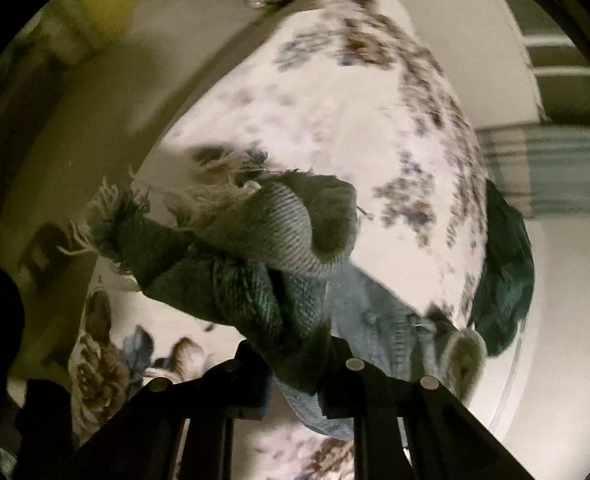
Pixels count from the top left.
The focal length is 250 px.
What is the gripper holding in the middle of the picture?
A bunched-up fabric with frayed edges
Check: point (364,255) nearer than 50 centimeters to camera?
Yes
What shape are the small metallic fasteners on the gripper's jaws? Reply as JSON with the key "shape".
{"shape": "round"}
how far away is point (229,336) from the camera in this shot
(in cm) Leave out the unit.
22
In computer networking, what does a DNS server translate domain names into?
IP addresses
Say the depth of the floral bedspread at (329,114). (in cm) Leave out the unit.
30
How distant is the floral bedspread at (329,114) from point (295,232) (cm)? Leave out the unit.
28
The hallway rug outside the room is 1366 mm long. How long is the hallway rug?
The hallway rug is 1366 mm long.
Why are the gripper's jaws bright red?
They aren't red; they're black.
